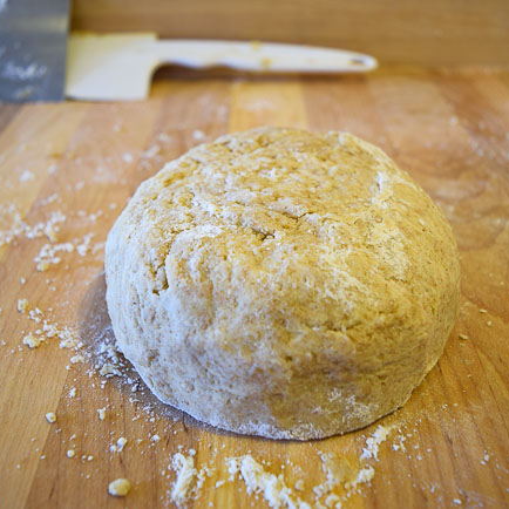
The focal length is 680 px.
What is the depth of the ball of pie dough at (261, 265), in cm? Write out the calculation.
Opposite edges: (105, 279), (461, 279)
Actual size ≈ 13.1 cm
Apparent size = 461 - 105 = 356 px
Distance = focal length · actual size / apparent size = 680 · 13.1 / 356 = 25.0 cm
